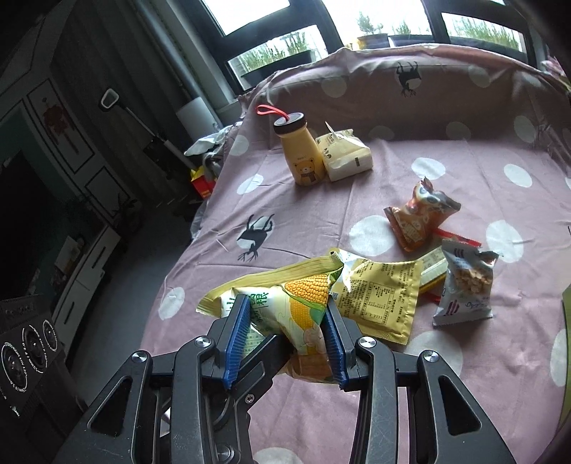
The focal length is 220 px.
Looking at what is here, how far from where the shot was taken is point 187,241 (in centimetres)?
128.8

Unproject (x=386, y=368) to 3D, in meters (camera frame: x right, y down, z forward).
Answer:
(0.035, 0.042, 0.060)

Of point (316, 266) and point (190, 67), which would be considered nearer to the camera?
point (316, 266)

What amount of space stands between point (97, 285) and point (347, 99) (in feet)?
7.357

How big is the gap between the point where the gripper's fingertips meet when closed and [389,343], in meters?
0.137

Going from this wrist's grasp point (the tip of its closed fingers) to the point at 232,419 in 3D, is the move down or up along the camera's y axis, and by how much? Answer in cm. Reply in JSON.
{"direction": "down", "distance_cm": 2.7}

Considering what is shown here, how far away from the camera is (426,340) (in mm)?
171

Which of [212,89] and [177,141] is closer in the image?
[212,89]

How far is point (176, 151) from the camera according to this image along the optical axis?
1.115m

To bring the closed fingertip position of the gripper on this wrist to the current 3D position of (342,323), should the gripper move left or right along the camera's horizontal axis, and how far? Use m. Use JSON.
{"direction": "right", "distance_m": 0.024}

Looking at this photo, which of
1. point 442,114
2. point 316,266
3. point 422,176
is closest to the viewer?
point 316,266

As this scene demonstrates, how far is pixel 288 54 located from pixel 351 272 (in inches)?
50.64

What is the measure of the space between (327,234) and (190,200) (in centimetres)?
137.3

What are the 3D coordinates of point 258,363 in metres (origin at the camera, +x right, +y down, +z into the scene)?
(-0.011, 0.054, 0.088)

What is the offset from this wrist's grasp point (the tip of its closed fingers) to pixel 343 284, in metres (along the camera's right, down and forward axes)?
(0.062, 0.006, 0.096)

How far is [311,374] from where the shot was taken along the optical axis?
9.9 cm

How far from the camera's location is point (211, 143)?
69.1 cm

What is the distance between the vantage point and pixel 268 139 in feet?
1.864

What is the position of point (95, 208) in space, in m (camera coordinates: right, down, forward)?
(-1.808, -0.341, 1.518)

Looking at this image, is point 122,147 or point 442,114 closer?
point 442,114

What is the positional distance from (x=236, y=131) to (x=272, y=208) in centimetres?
38.6

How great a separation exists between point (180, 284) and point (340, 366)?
0.373 m

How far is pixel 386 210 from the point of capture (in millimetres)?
284

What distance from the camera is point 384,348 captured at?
7.0 centimetres

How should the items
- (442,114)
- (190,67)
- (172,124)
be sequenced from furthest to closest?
(172,124), (190,67), (442,114)

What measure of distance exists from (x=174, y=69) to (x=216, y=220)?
1.071 meters

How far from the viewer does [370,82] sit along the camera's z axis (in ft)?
1.296
